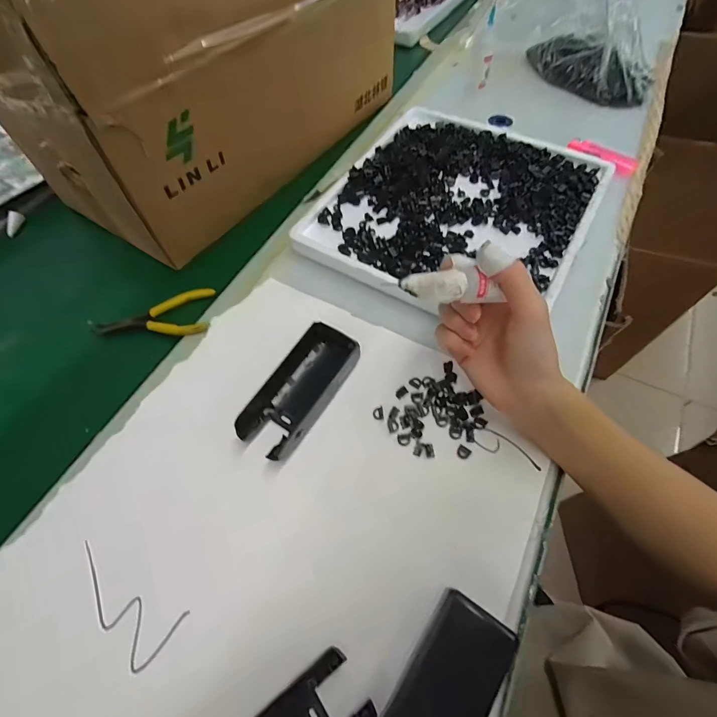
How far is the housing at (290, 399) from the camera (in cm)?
30.3
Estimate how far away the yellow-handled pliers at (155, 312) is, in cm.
37.4
